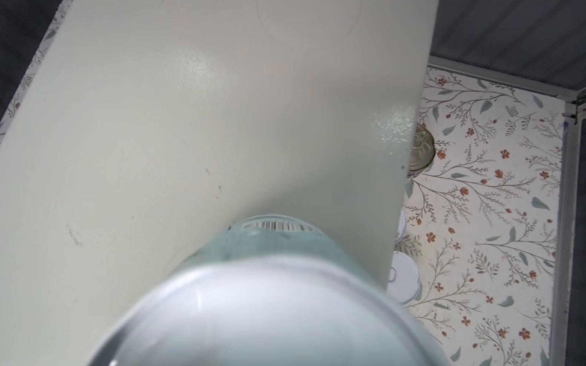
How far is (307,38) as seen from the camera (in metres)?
0.143

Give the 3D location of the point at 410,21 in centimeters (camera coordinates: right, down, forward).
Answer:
(6.5, -8.5, 14.8)

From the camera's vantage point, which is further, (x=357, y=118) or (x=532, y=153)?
(x=532, y=153)

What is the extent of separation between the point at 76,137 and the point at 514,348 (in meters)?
0.639

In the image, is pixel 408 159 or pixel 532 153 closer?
pixel 408 159

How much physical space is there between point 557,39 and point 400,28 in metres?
0.549

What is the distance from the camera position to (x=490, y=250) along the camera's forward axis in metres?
0.476

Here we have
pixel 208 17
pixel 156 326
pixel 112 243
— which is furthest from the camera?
pixel 208 17

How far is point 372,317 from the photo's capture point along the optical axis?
0.319 feet

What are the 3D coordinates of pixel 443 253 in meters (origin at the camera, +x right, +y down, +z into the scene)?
(0.266, 0.118, 0.471)

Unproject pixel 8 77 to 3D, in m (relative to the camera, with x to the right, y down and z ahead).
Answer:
(-0.654, -0.227, 0.521)

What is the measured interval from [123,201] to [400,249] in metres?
0.458

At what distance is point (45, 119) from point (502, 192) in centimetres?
64.2

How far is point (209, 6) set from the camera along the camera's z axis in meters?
0.145

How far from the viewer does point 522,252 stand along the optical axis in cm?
47.8

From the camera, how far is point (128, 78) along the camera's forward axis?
13.4cm

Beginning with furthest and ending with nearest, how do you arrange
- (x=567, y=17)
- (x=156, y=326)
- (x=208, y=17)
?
(x=567, y=17), (x=208, y=17), (x=156, y=326)

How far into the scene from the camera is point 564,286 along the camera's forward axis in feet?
1.542

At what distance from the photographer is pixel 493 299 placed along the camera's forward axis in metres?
0.459

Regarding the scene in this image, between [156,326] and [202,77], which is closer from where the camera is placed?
[156,326]

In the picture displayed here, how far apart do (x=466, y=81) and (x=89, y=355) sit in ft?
2.227

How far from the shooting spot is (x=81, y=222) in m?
0.117

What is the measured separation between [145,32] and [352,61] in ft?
0.394
